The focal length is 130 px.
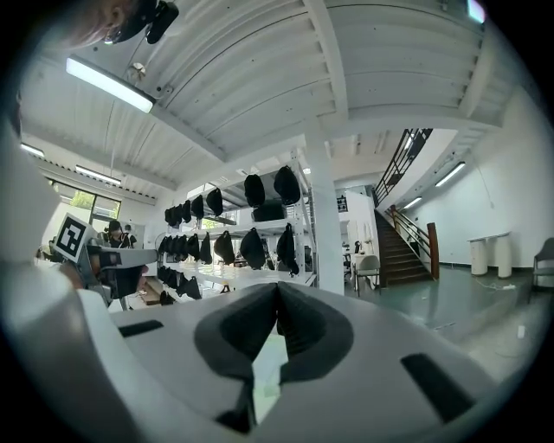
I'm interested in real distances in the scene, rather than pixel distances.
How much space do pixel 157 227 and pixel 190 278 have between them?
11.948 feet

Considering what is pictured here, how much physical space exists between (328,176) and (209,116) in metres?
1.63

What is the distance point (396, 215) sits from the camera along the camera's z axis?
338.4 centimetres

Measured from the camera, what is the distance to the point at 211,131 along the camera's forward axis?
1550mm

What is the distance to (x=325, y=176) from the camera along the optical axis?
1.17m

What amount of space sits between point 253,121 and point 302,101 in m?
0.67

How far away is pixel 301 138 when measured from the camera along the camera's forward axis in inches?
58.75

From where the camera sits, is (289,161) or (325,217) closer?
(289,161)

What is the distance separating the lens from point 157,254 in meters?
3.00

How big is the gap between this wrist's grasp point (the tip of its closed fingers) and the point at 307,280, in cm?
96.8

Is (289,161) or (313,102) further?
(313,102)

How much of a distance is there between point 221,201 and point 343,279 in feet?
4.03

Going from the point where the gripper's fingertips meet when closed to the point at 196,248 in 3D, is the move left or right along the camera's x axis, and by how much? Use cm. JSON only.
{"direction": "left", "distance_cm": 72.7}

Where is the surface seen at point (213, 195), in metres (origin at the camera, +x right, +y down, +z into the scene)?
(-0.552, -0.206, 1.060)

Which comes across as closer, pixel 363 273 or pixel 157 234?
pixel 363 273

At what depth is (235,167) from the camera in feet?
6.61

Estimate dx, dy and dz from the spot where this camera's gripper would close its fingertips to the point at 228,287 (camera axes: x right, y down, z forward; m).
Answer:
(-0.352, 0.458, 0.758)

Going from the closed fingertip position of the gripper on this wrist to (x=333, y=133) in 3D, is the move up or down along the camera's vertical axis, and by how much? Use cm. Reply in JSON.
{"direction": "up", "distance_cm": 107.8}

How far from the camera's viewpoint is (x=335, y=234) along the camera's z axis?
1.05m

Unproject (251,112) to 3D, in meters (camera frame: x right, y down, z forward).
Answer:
(-0.309, -1.310, 1.320)

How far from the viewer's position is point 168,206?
3.08 metres

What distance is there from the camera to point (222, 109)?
1.23 meters

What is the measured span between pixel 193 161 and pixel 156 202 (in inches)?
110.06

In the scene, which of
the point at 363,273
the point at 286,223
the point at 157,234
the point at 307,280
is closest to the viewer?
the point at 286,223

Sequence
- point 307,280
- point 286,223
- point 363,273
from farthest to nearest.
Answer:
point 363,273, point 307,280, point 286,223

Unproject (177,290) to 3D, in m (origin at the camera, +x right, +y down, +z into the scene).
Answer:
(-1.059, 0.769, 1.092)

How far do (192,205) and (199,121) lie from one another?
3.911 ft
